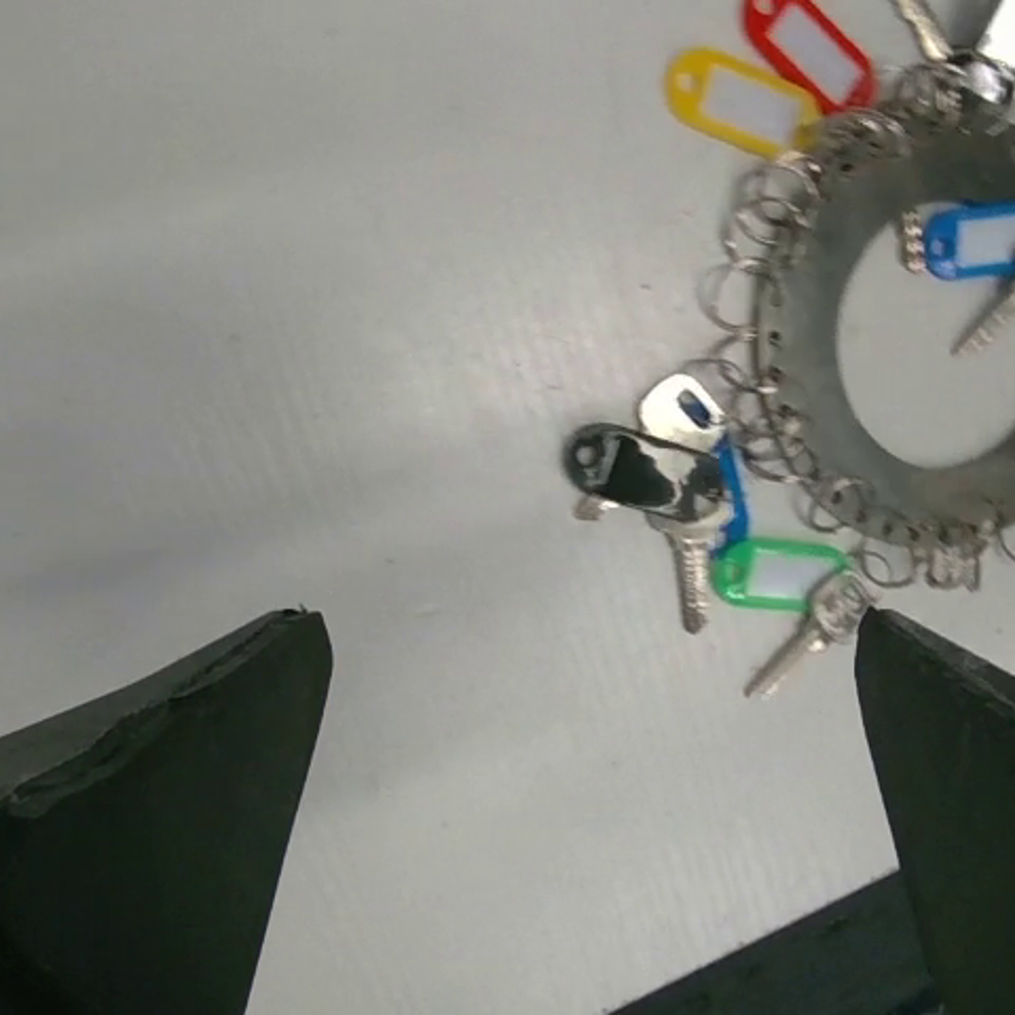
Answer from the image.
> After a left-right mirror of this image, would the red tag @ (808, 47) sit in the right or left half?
left
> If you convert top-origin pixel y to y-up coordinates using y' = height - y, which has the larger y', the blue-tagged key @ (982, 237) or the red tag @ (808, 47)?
the red tag
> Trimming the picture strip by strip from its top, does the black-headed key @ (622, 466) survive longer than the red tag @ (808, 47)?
yes
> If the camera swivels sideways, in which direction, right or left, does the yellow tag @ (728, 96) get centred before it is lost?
right
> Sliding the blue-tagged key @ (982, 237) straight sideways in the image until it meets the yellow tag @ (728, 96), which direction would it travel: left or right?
left
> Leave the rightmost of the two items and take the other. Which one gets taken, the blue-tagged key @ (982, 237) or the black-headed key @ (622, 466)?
the black-headed key
